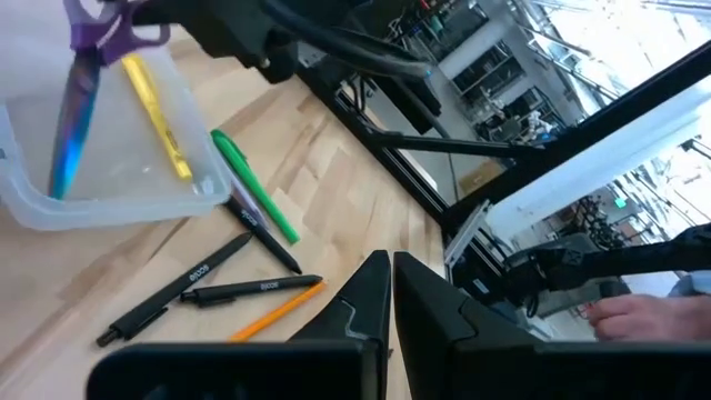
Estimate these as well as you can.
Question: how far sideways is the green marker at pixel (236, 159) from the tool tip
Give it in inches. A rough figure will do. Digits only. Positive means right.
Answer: -5

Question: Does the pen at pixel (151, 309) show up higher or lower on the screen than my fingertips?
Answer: lower

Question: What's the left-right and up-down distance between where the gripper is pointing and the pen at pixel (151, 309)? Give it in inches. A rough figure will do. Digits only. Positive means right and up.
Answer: (-6, -3)

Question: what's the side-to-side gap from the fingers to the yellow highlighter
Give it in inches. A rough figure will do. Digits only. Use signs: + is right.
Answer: -8

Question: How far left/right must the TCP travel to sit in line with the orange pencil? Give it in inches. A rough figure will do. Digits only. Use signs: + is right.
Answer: -3

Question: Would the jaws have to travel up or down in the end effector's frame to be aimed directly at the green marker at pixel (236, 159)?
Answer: down

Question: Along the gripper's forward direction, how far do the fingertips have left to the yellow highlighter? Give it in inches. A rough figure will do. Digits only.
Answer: 10

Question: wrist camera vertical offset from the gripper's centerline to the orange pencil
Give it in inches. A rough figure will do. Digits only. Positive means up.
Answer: -5

